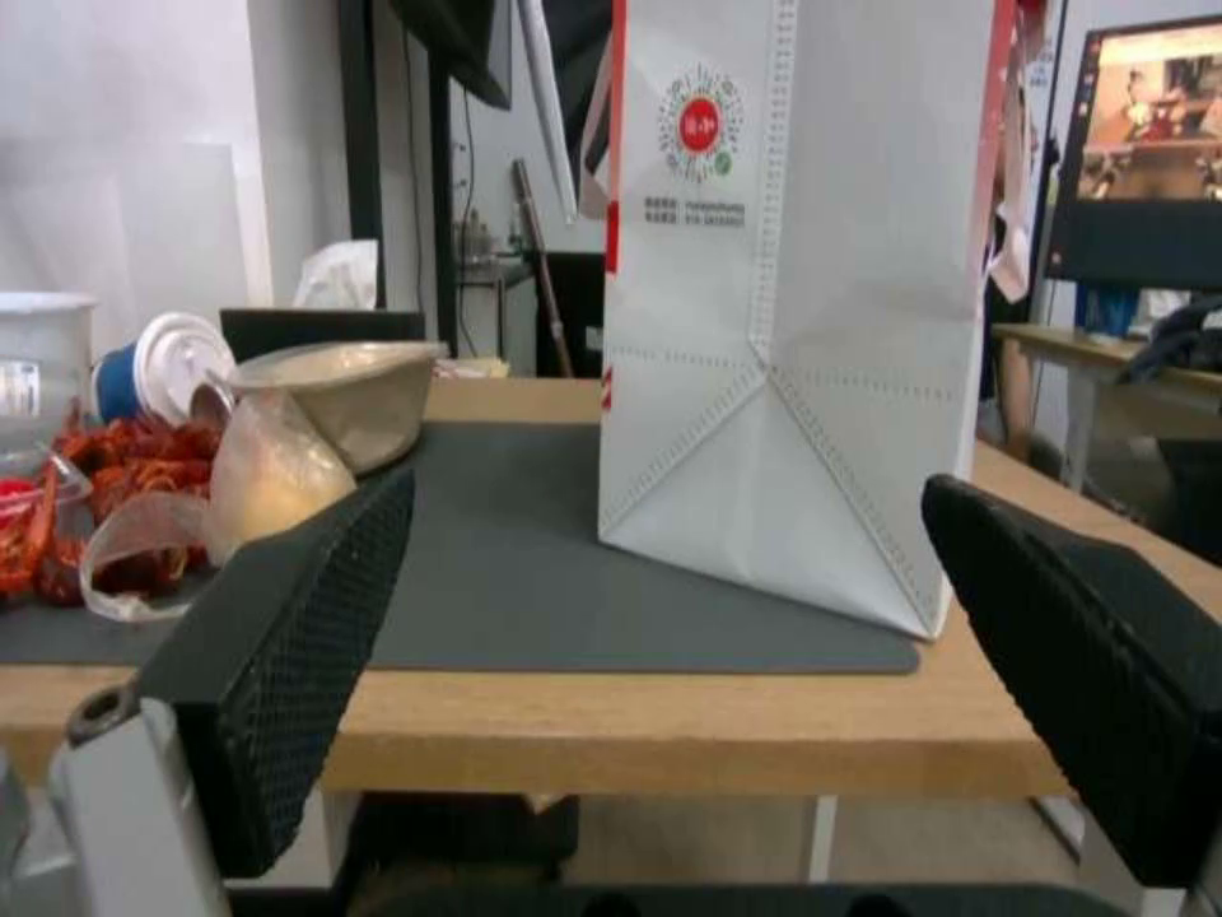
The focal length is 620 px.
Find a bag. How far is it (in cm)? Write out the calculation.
Pixel: (802, 305)
Edges: (606, 306), (982, 320)
Span in pixels = √((982 − 606)² + (320 − 306)²) = 376 px
Physical span ≈ 18.8 cm
Distance from the camera = focal length × physical span ÷ span in pixels = 620 × 18.8 ÷ 376 = 31.0 cm
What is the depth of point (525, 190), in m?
2.671
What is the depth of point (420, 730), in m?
0.242
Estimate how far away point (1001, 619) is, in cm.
10.1
